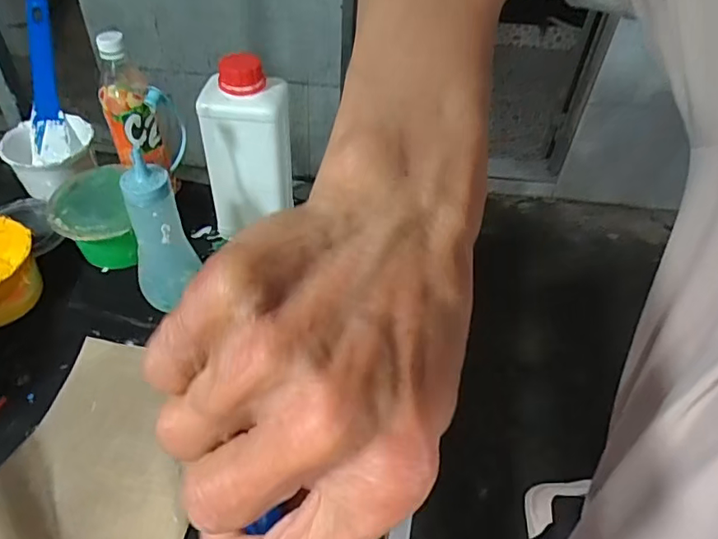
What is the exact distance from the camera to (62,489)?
45.5 centimetres

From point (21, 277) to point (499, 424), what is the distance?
3.992 ft

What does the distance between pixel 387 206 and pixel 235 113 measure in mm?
435

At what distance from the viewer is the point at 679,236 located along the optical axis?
0.959 ft

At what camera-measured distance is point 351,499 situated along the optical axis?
5.17 inches

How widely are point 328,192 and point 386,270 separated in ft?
0.108

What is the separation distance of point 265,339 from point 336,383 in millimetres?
20

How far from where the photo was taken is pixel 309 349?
0.131 meters

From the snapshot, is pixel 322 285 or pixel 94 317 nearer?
pixel 322 285

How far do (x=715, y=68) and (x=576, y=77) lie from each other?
2.328 m

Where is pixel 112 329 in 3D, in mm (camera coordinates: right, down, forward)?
(-264, 64, 574)

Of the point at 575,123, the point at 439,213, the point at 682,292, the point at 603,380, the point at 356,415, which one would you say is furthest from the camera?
the point at 575,123

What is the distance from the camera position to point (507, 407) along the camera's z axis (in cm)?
147.1

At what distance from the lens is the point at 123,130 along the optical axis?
0.635 m

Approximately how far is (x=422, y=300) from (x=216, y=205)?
534mm

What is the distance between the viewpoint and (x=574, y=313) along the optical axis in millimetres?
1540

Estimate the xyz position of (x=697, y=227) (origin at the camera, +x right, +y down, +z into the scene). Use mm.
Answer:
(166, -21, 278)

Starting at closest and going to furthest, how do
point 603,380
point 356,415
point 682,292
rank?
point 356,415, point 682,292, point 603,380

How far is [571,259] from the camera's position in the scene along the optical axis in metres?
1.876

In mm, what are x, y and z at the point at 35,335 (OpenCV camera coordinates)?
(-343, 70, 564)

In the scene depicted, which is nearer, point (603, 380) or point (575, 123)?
point (603, 380)

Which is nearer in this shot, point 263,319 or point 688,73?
point 263,319

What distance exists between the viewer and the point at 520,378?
149.7 cm
